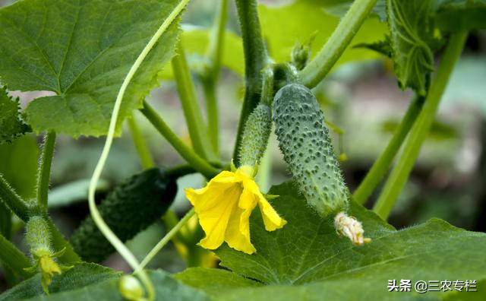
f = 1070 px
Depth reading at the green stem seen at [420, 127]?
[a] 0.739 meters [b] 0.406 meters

a

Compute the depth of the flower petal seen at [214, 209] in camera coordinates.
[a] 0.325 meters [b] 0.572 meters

b

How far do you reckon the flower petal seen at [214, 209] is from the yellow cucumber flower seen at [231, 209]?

0.010 meters

